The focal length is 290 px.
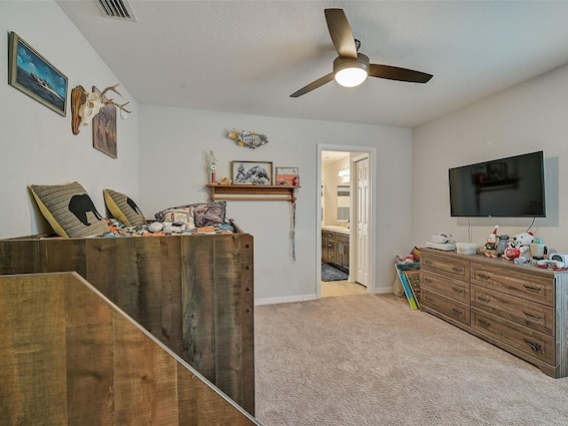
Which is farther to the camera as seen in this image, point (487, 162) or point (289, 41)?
point (487, 162)

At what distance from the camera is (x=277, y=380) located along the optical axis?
6.94ft

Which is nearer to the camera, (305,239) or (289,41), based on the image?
(289,41)

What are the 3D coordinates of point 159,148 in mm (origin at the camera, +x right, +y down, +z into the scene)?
(-1495, -776, 3619)

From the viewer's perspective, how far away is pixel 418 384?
6.59 feet

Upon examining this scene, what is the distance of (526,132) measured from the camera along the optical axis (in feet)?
8.88

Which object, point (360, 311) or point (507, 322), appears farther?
point (360, 311)

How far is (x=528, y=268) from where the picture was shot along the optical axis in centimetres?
225

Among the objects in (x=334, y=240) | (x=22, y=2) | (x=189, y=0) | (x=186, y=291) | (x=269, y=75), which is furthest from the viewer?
(x=334, y=240)

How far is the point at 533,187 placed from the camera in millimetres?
2470

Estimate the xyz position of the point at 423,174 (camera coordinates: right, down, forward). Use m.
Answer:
(2.02, -0.55, 4.15)

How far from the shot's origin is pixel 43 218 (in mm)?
1616

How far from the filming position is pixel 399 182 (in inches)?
170

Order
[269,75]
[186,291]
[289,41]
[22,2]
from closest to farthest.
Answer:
[186,291] < [22,2] < [289,41] < [269,75]

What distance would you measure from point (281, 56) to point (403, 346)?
8.81ft

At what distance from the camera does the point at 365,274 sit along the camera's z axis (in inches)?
186

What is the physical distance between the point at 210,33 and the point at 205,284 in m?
1.77

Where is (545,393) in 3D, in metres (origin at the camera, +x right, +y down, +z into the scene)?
(1.75, 1.20, 1.87)

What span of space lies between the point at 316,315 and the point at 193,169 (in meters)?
2.31

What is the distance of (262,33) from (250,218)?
2.26 m

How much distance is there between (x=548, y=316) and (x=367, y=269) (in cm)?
259

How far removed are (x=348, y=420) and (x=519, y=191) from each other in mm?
2448

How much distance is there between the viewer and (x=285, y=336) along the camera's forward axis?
9.36 feet
